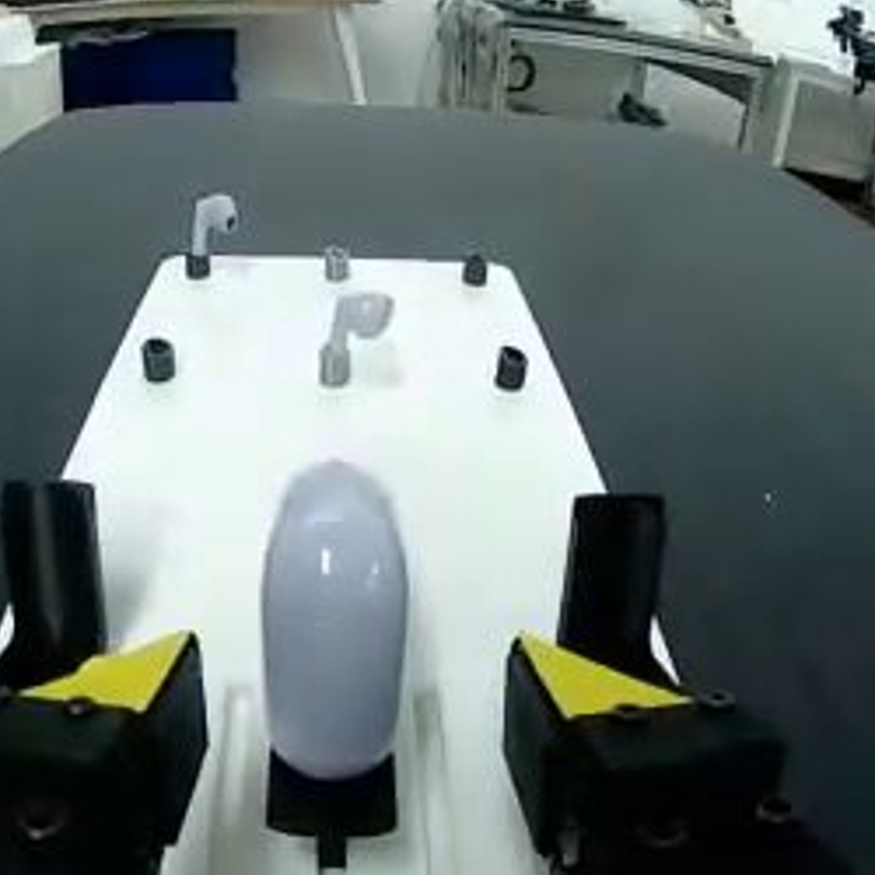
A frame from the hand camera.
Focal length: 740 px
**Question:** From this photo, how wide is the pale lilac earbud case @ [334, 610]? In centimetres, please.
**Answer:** Looks like 2.2 cm.

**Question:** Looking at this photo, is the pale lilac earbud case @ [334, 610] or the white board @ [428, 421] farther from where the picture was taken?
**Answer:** The white board is more distant.

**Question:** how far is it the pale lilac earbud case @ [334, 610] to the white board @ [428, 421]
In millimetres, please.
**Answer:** 133 mm or so.

